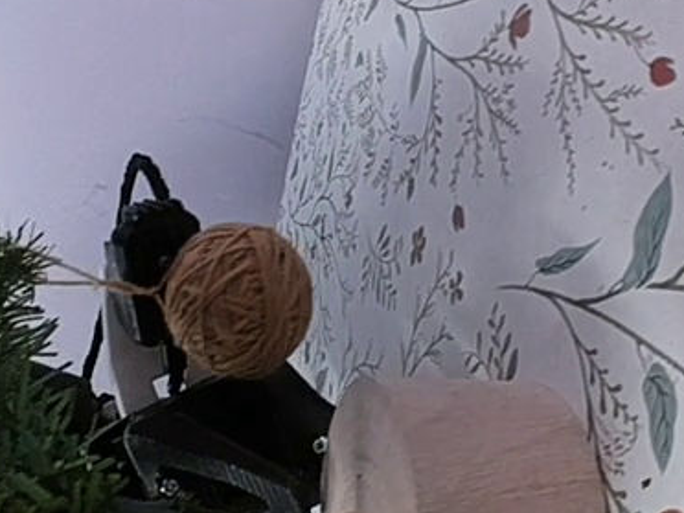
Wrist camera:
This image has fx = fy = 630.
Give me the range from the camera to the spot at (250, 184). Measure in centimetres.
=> 69.9 cm
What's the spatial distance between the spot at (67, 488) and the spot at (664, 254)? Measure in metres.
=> 0.144 m
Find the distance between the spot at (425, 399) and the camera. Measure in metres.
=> 0.145 m
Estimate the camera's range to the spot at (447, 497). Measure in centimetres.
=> 12.2 cm
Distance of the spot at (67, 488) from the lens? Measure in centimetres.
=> 12.8 cm
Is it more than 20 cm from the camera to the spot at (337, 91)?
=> yes
